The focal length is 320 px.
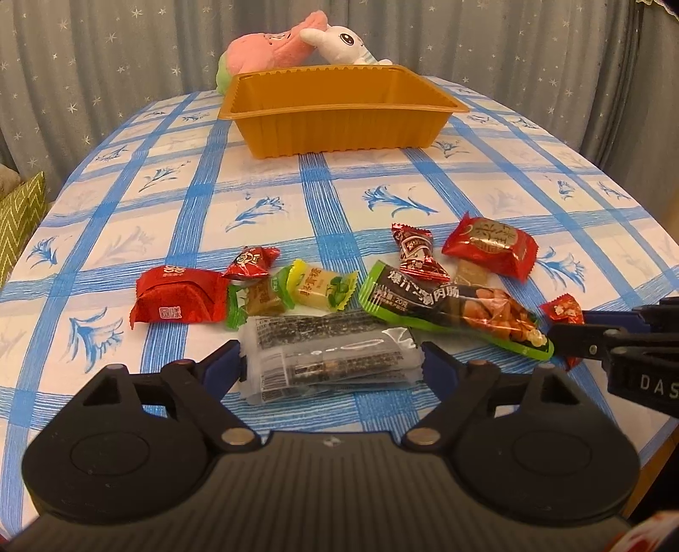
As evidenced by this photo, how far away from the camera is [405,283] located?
6.08 inches

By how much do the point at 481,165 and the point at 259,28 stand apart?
720 mm

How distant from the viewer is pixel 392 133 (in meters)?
0.323

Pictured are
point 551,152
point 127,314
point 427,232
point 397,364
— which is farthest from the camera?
point 551,152

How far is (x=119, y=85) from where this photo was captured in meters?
0.599

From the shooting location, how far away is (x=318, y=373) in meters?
0.133

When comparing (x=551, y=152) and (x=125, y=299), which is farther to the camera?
(x=551, y=152)

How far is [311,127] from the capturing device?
0.297 m

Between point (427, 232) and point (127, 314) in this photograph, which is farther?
point (427, 232)

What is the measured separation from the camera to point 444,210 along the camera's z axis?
256 millimetres

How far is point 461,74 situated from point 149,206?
932 mm

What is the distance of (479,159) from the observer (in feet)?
1.107

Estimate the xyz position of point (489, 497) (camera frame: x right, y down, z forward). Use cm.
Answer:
(2.7, 4.0, 3.9)

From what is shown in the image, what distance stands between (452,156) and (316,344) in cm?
29.6

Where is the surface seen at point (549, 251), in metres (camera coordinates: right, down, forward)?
(0.182, -0.014, 0.219)

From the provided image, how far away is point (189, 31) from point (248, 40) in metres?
0.284

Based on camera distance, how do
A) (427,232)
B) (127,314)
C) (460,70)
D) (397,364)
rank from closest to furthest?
(397,364) < (127,314) < (427,232) < (460,70)

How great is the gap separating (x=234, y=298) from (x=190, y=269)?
3.6cm

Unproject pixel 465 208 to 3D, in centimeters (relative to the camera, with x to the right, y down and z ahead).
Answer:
(11.9, -5.3, 26.0)

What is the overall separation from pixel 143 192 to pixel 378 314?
0.932ft

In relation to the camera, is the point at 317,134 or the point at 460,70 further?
the point at 460,70

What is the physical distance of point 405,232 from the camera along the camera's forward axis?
0.210 meters

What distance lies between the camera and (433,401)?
140mm
